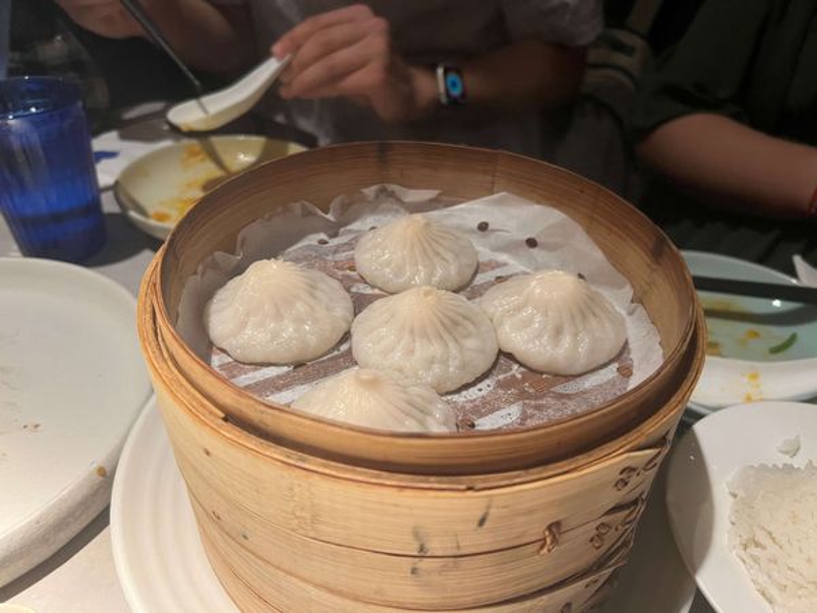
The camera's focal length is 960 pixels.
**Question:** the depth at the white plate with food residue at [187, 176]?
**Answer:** 60.2 centimeters from the camera.

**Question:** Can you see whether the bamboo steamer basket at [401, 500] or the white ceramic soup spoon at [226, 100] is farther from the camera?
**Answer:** The white ceramic soup spoon sits farther back.

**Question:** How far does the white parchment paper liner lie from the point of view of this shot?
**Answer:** The depth is 45.6 centimeters.

